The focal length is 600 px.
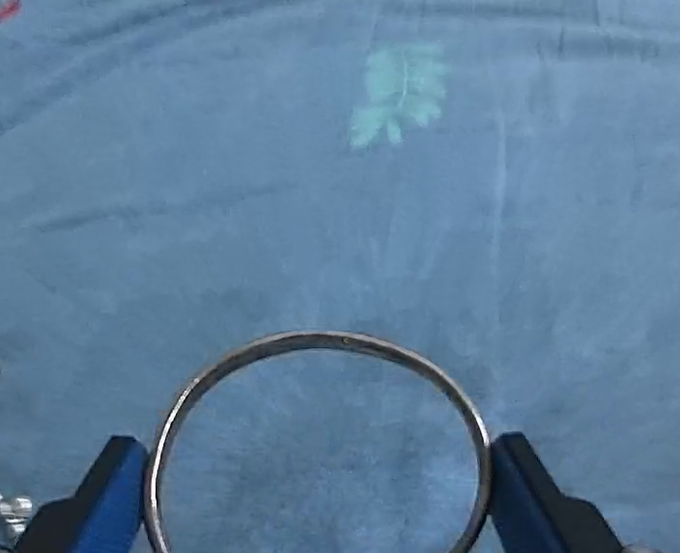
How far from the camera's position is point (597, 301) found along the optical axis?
0.20 meters

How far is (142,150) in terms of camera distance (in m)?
0.31

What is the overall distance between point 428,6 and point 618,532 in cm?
34.1

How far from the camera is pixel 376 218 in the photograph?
246 mm

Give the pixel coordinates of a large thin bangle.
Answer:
(326, 338)

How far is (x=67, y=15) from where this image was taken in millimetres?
496

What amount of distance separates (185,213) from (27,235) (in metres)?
0.09

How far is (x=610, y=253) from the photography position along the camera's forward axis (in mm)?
214

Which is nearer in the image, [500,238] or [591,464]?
[591,464]

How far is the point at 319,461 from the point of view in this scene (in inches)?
7.06

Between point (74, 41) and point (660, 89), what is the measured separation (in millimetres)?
443

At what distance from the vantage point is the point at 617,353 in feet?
0.61

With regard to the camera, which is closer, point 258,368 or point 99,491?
point 99,491

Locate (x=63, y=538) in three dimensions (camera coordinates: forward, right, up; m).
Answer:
(0.075, -0.041, -0.039)

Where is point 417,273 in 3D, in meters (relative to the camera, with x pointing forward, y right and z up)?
(0.223, 0.029, 0.001)

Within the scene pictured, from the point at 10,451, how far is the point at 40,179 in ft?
0.58

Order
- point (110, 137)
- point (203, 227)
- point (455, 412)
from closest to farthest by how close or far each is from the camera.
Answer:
1. point (455, 412)
2. point (203, 227)
3. point (110, 137)

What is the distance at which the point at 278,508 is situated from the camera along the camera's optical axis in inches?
6.71
